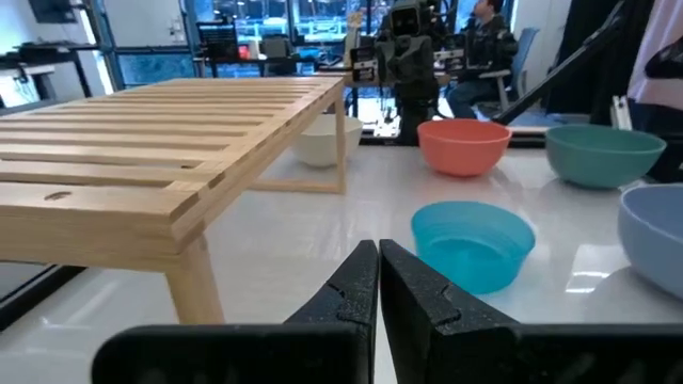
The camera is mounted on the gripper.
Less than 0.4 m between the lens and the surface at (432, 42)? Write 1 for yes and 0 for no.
0
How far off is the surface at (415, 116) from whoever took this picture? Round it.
About 0.71 m.
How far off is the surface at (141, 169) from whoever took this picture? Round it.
About 0.15 m.
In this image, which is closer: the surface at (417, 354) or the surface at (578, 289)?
The surface at (417, 354).
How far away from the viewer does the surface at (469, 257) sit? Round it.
About 0.36 m.
